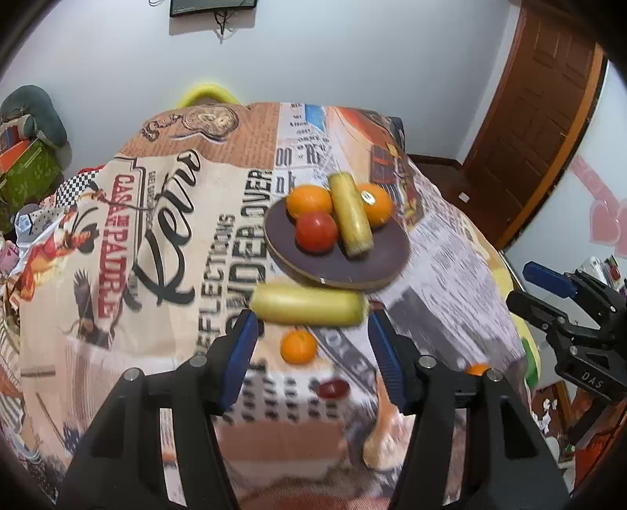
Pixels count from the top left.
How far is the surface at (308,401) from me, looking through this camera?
0.183 m
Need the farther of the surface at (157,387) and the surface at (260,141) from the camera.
the surface at (260,141)
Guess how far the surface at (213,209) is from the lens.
0.321 m
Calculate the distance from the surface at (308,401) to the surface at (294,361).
0.039 m
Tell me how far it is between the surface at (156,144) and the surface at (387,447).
0.554 m
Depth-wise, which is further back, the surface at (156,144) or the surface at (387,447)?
the surface at (156,144)
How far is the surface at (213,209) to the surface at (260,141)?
0.207 m
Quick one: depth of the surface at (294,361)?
0.195 m
